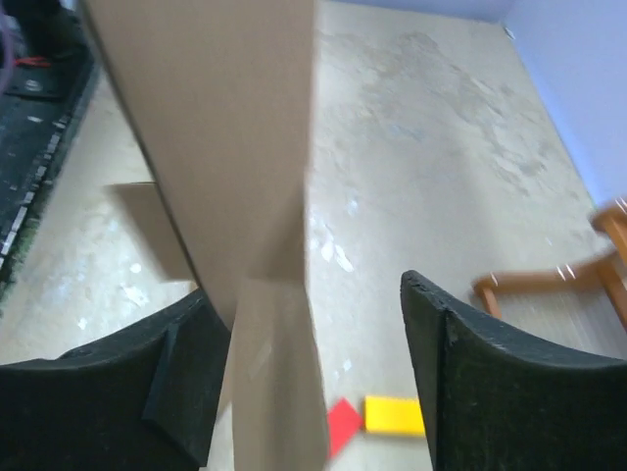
Along the horizontal axis, is the yellow block at 390,416 left of the end effector? Answer yes or no.
=> No
What's the sideways direction that gets the gripper clear of the red block at 345,421?
=> Left
